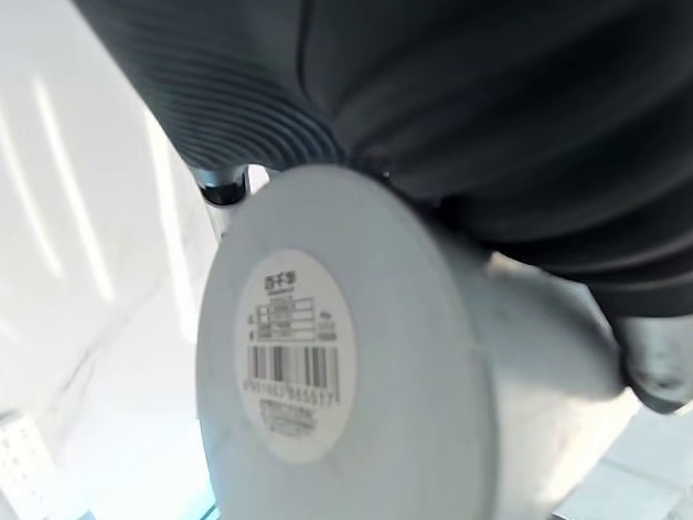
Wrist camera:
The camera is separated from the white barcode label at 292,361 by 0.077 m.
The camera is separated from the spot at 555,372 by 0.064 m.
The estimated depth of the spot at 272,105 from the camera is 0.073 m.
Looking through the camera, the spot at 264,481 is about 0.081 m away.
